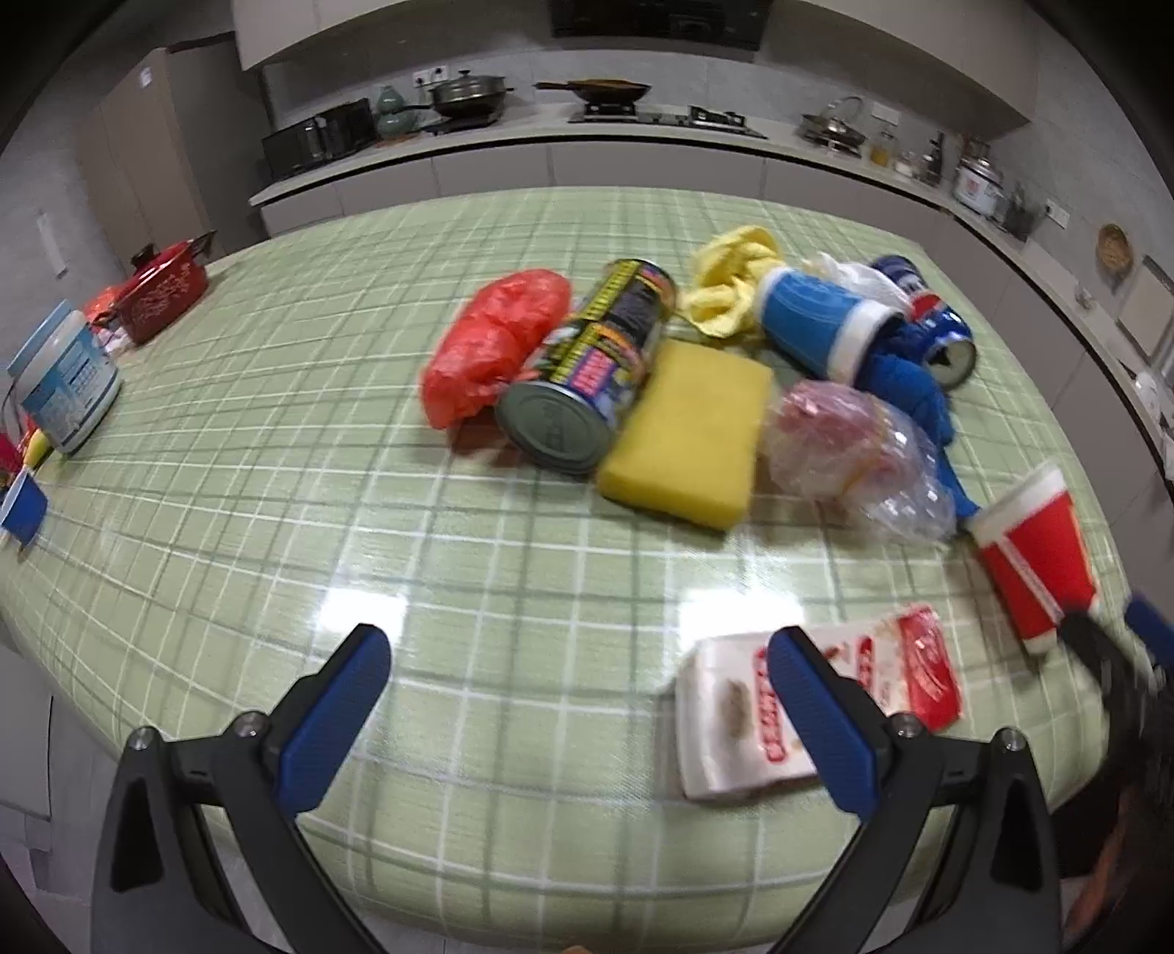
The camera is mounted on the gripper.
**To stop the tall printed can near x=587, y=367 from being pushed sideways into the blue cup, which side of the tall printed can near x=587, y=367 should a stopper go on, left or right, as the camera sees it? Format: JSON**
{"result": "right"}

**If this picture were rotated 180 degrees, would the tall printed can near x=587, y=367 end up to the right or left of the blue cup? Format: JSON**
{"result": "right"}

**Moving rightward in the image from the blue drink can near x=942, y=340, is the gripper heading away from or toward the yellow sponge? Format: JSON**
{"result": "away from"}

